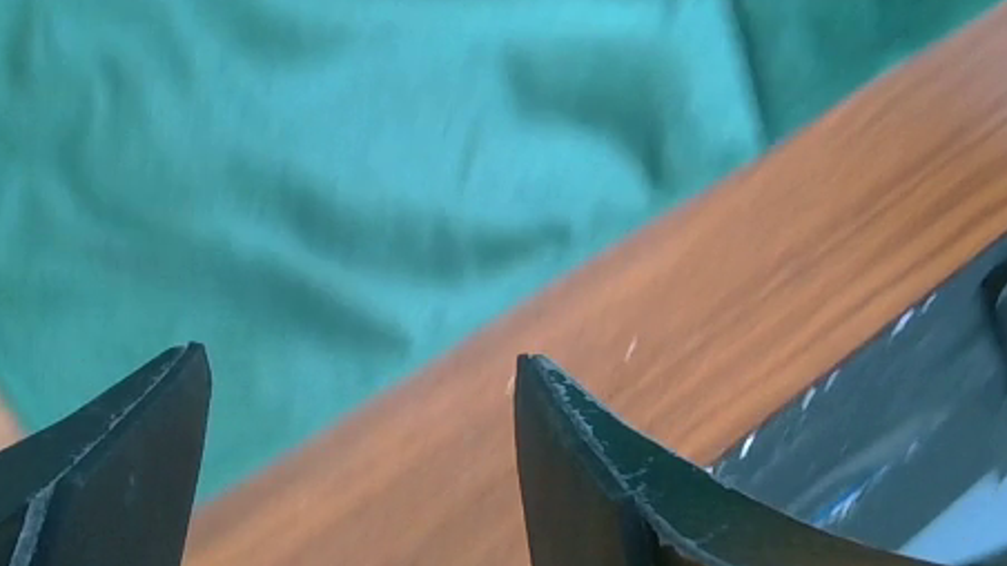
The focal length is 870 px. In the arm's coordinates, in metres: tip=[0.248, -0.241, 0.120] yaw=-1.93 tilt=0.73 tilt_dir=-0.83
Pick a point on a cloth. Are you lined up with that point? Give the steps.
Cloth: at (266, 21)
Spot straight below the gripper: (232, 242)
Gap right in the image ≈ 0.009 m
Gap up in the image ≈ 0.060 m
Image right, in the arm's axes = (cos(yaw), sin(yaw)) = (cos(-1.93), sin(-1.93)) = (-0.352, -0.936)
Image up, in the arm's axes = (-sin(yaw), cos(yaw)) = (0.936, -0.352)
Move = gap right * image right + gap up * image up = 0.009 * (-0.352, -0.936) + 0.060 * (0.936, -0.352) = (0.053, -0.030) m
New position = tip + move = (0.248, -0.241) + (0.053, -0.030) = (0.301, -0.271) m
Length of the move = sqrt(0.053^2 + (-0.030)^2) = 0.061 m
Lined up (within 0.02 m)? 0.061 >= 0.02, so no
